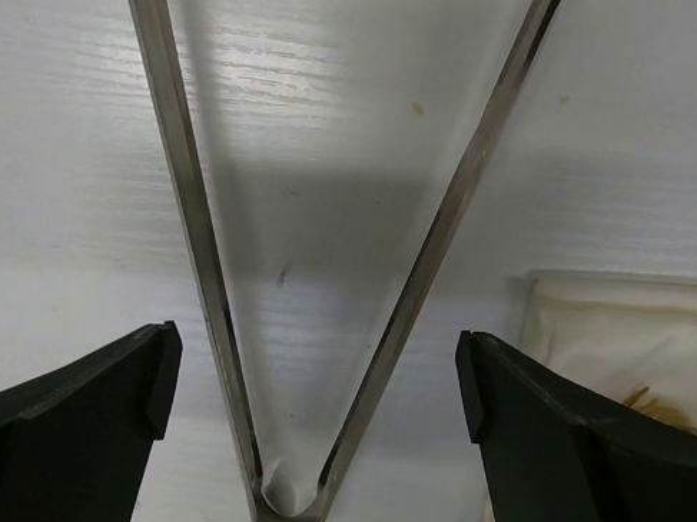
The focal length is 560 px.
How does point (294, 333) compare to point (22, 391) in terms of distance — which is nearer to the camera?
point (22, 391)

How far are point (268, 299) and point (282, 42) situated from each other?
0.076 meters

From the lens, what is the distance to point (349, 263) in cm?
17.4

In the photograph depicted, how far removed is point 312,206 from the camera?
168mm

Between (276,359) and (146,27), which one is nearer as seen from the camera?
(146,27)

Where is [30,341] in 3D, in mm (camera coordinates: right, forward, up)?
(-107, 186, -27)

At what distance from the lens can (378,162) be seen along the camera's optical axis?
0.164m

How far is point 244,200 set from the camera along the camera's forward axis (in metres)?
0.169

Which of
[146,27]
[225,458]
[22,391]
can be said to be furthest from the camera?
[225,458]

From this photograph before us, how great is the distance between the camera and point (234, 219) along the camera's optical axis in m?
0.171

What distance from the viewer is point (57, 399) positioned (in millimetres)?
93

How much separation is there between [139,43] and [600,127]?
13.0cm

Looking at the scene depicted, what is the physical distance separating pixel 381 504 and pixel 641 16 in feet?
0.570

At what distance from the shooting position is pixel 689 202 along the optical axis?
16.4 centimetres

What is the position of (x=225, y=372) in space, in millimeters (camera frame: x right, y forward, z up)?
(-41, 187, -38)

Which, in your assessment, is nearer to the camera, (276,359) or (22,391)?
(22,391)

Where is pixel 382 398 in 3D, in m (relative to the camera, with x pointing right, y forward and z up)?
(0.011, 0.188, -0.046)

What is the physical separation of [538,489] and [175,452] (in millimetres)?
142

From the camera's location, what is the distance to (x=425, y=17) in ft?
0.497

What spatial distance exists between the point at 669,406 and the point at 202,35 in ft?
0.589

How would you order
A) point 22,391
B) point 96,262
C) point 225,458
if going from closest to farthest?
point 22,391, point 96,262, point 225,458

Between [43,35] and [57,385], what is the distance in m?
0.107

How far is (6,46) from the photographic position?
6.20 inches
